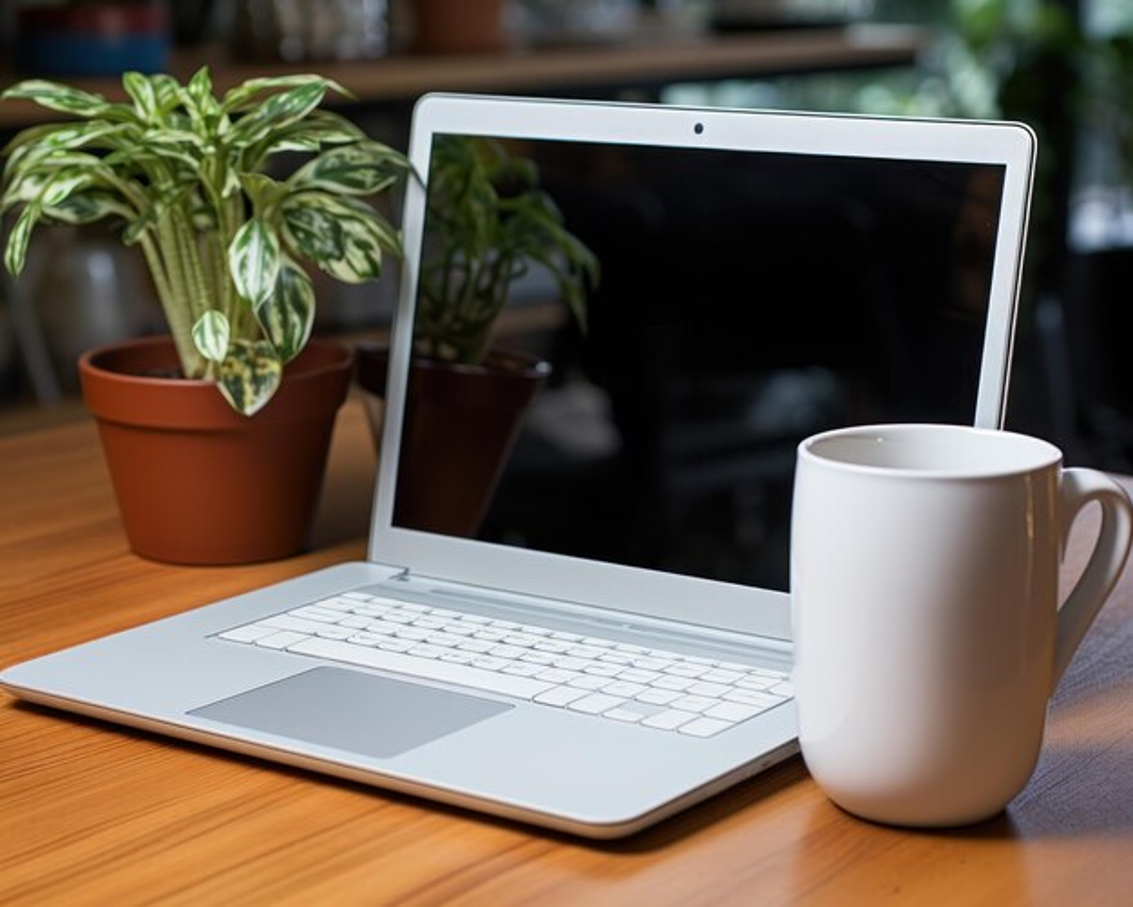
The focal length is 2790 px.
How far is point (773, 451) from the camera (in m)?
1.093
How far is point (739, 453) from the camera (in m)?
1.128
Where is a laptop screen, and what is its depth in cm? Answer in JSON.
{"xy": [714, 343], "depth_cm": 110.8}
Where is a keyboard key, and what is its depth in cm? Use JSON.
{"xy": [424, 668], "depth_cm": 102.2}
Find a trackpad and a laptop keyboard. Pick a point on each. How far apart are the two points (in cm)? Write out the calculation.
Trackpad: at (353, 712), depth ~ 98.4 cm
Laptop keyboard: at (523, 663), depth ~ 102.5 cm
Difference across the image ~ 6.1 cm
Depth difference = 102.5 - 98.4 = 4.1 cm
Distance = sqrt(difference across the image**2 + depth difference**2) = sqrt(6.1**2 + 4.1**2) = 7.3 cm
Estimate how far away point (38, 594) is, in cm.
115.2
